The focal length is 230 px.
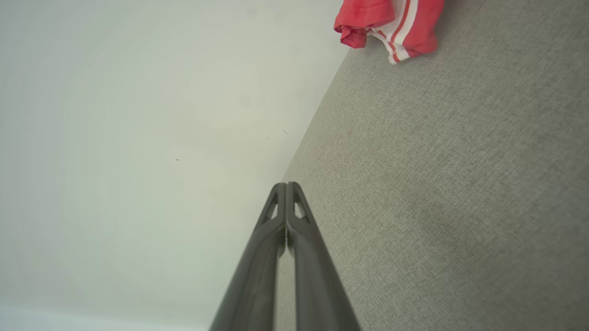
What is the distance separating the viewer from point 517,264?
110 mm

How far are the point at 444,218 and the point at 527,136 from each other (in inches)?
2.56

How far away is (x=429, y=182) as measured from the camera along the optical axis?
0.168m

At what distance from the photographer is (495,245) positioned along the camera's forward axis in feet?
0.397

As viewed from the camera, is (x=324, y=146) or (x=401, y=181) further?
(x=324, y=146)

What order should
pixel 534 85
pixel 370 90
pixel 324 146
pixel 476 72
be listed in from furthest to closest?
1. pixel 324 146
2. pixel 370 90
3. pixel 476 72
4. pixel 534 85

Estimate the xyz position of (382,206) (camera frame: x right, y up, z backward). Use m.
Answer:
(0.078, -0.036, -0.199)

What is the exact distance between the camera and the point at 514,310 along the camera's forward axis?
103 mm

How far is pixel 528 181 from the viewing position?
117mm

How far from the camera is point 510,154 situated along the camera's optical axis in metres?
0.129

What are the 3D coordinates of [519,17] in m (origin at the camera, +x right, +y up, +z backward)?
(0.151, 0.100, -0.152)

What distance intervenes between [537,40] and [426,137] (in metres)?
0.084

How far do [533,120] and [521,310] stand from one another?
0.333ft

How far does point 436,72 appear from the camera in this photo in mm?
200

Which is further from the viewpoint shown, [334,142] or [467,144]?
[334,142]

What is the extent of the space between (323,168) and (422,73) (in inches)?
6.57

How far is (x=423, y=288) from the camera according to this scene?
14.5 cm

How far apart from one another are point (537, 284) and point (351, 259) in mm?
129

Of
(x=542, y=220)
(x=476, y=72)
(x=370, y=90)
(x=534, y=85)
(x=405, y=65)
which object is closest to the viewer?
(x=542, y=220)

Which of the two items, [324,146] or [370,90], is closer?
[370,90]

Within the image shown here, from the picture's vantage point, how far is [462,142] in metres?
0.157

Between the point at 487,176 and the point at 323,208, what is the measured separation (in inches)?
6.95

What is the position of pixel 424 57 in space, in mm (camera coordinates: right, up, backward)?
(123, 103, -222)
